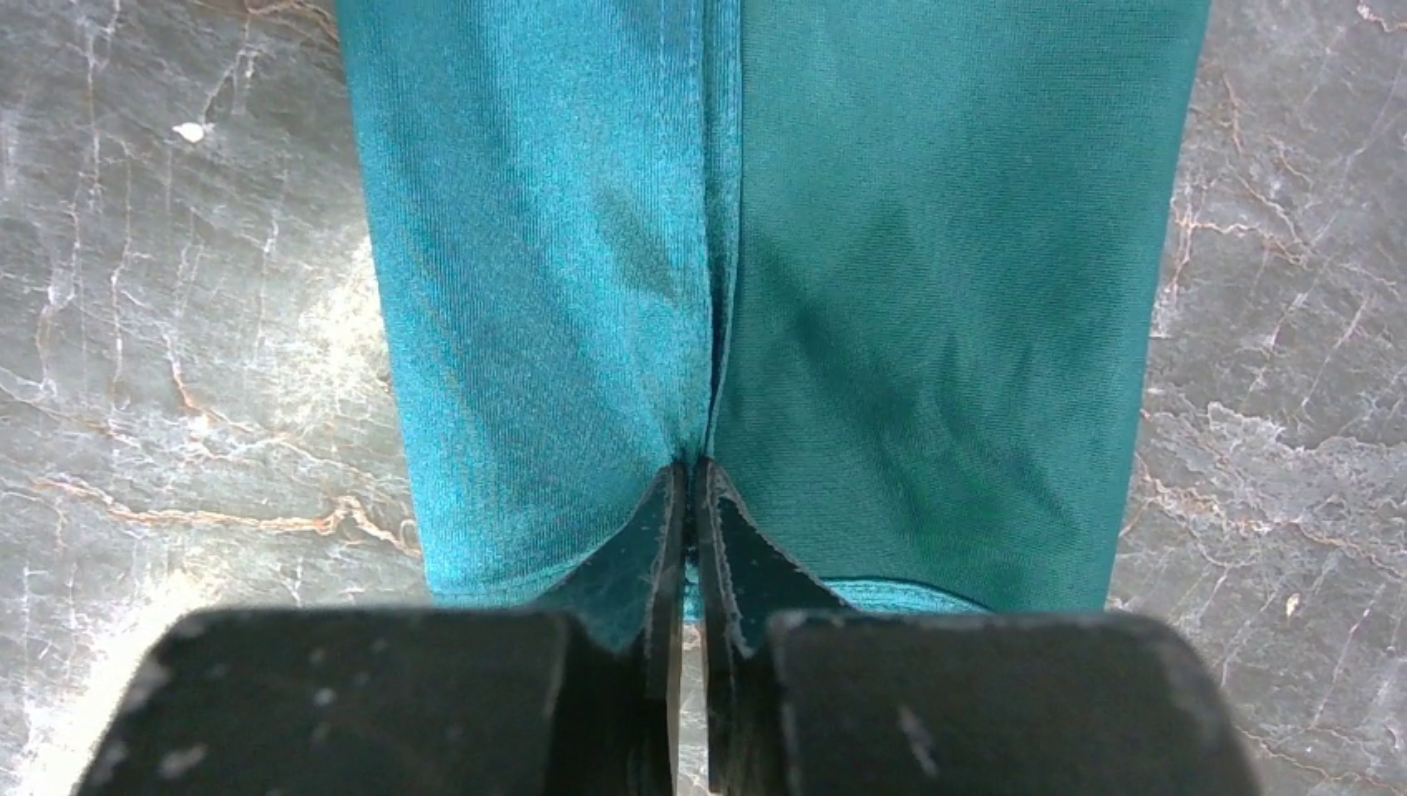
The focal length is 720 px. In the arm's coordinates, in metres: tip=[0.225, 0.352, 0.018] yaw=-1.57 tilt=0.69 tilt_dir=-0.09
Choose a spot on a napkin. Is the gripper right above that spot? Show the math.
Napkin: at (765, 249)
Spot straight below the gripper: (690, 471)
Offset right in the image ≈ 0.016 m
Offset up in the image ≈ 0.047 m
Image right, in the arm's axes = (cos(yaw), sin(yaw)) = (cos(-1.57), sin(-1.57)) = (0.001, -1.000)
Image up, in the arm's axes = (-sin(yaw), cos(yaw)) = (1.000, 0.001)
Move = offset right * image right + offset up * image up = 0.016 * (0.001, -1.000) + 0.047 * (1.000, 0.001) = (0.047, -0.016) m
Goal = tip + move = (0.225, 0.352) + (0.047, -0.016) = (0.272, 0.336) m
Length of the move = sqrt(0.047^2 + (-0.016)^2) = 0.050 m
Lined up (within 0.02 m)? 0.050 >= 0.02, so no
